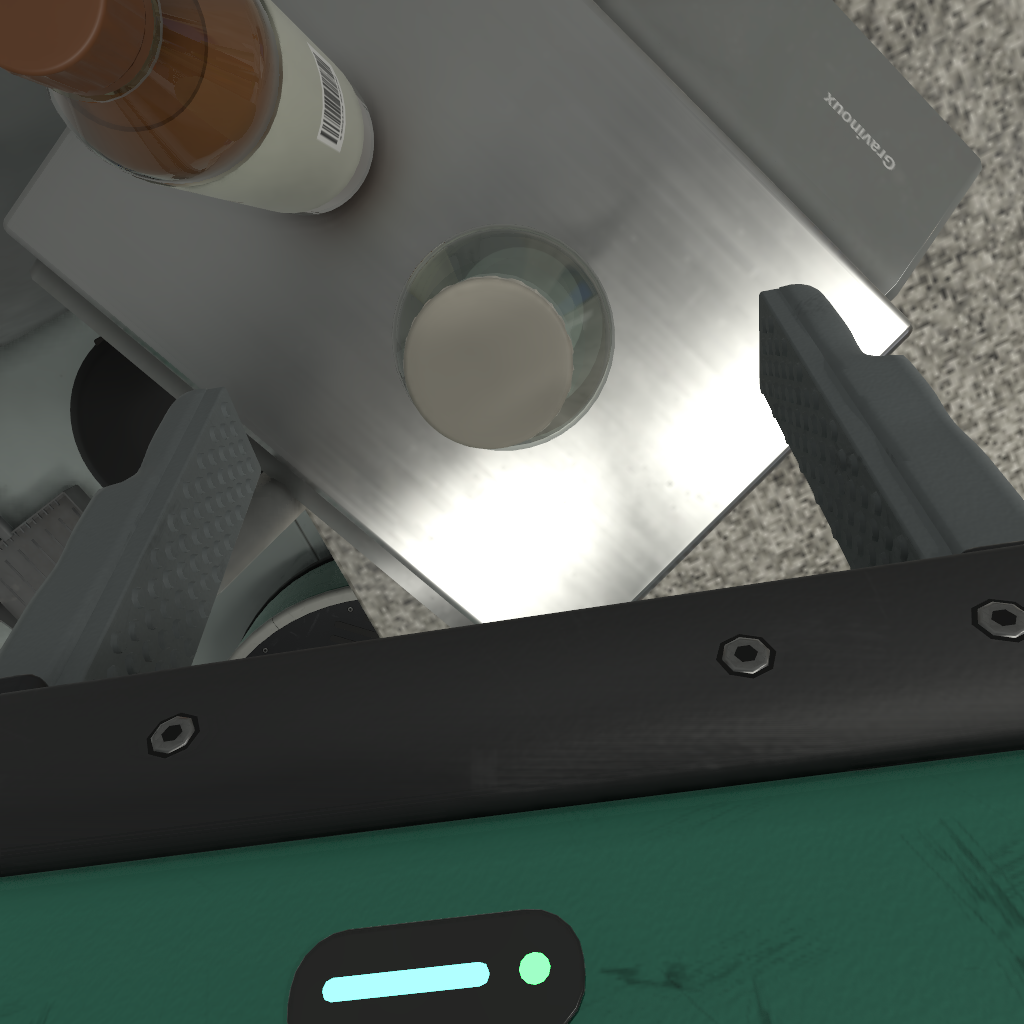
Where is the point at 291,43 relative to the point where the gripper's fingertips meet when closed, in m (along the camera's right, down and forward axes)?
(-0.056, -0.102, 0.069)

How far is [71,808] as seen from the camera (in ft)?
0.237

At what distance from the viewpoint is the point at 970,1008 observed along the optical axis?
48mm

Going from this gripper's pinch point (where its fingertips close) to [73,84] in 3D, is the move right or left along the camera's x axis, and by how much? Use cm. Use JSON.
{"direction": "left", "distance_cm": 8.4}

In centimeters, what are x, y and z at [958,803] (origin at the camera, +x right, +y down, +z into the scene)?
(3.0, 2.0, 5.8)

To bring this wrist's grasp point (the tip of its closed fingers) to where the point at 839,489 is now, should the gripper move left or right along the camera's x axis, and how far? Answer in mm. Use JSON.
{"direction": "right", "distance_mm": 49}

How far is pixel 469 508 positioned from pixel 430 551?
1.08 inches

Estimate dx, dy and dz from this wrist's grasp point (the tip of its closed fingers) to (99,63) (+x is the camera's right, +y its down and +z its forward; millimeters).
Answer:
(-77, -63, 5)

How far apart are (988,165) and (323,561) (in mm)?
1084

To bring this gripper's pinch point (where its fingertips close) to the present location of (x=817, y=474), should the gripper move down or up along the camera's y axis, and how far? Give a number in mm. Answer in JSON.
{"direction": "down", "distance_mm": 18}

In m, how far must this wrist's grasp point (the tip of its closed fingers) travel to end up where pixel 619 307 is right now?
0.217

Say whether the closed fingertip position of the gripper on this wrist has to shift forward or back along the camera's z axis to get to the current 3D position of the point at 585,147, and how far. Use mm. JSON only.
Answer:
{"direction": "forward", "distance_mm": 185}

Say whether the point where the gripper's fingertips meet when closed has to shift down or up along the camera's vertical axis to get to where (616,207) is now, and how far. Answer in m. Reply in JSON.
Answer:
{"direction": "up", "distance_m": 0.101}

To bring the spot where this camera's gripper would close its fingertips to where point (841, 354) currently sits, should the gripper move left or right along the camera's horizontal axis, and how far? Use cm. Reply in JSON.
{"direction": "right", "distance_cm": 5.3}

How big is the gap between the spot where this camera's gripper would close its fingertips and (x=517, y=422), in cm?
0.9

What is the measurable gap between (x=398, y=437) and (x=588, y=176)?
0.445ft

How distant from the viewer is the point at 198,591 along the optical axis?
0.136m

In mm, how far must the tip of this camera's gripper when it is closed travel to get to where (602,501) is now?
229

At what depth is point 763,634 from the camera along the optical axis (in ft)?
0.241

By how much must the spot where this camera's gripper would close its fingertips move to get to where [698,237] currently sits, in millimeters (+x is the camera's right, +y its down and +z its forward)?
(80, -89, 193)
